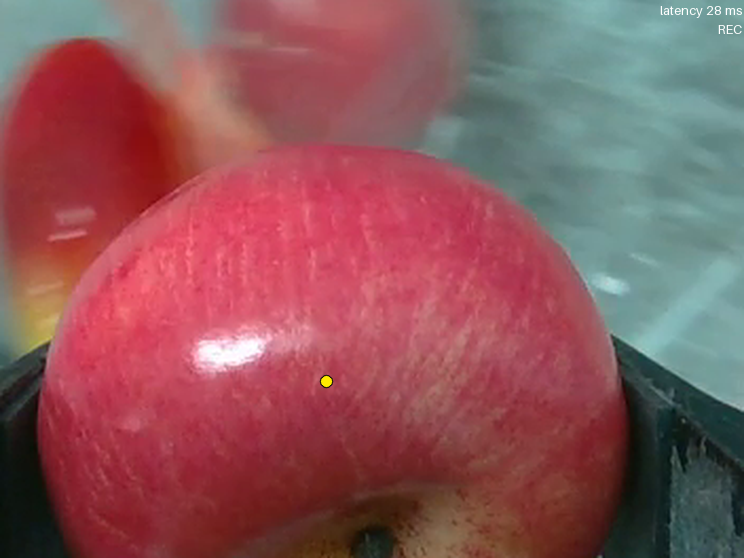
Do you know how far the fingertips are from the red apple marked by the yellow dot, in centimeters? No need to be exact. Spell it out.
six centimetres
